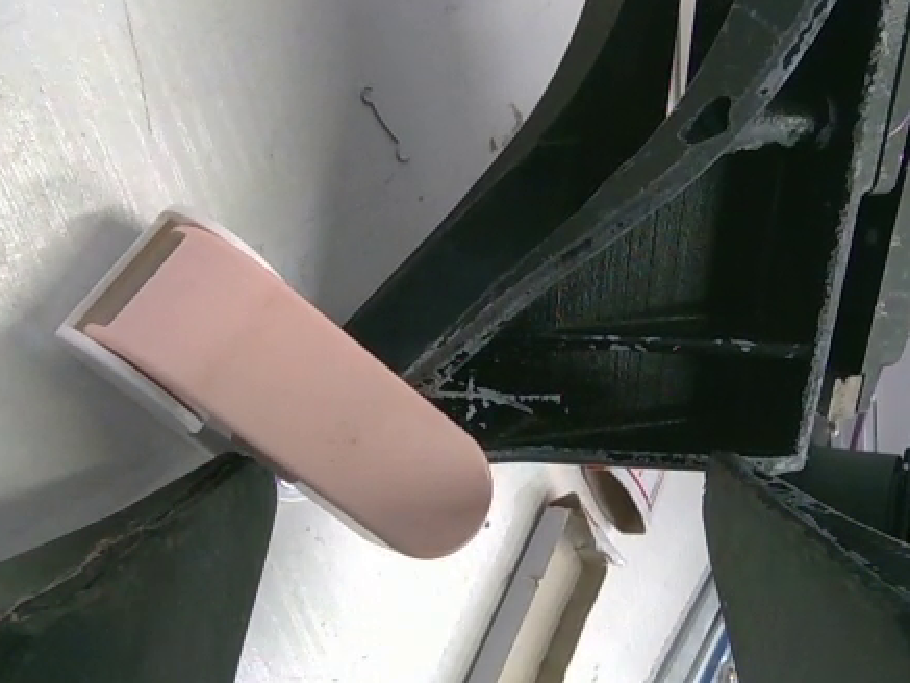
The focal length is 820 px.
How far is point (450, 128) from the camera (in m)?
0.21
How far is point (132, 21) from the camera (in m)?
0.14
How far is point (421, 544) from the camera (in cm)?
12.7
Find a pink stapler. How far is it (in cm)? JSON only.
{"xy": [192, 321], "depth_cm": 11.5}
